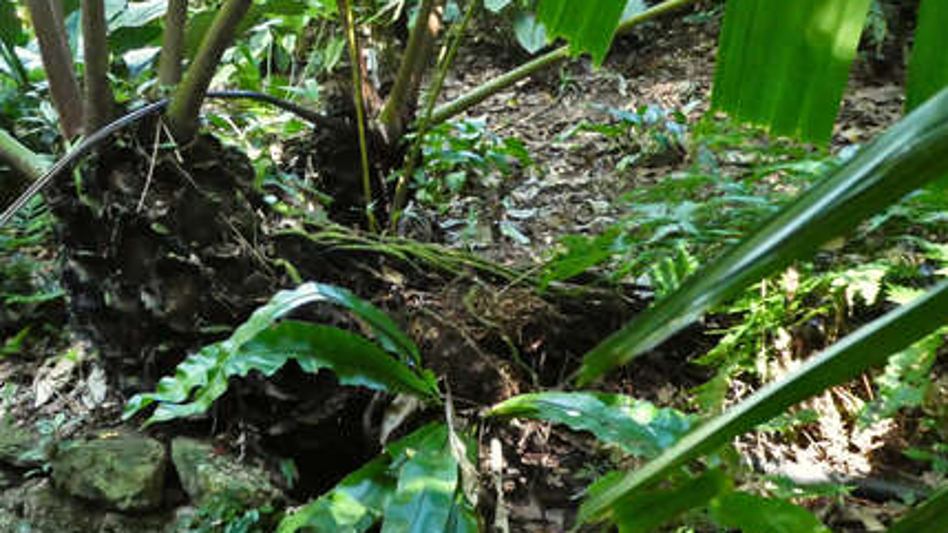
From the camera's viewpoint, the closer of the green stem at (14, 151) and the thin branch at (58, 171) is the thin branch.
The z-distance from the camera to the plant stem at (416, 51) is 2.24 meters.
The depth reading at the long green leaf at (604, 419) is 1.70 meters.
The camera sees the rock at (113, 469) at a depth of 1.99 meters.
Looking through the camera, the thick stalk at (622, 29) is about 2.22 meters away.
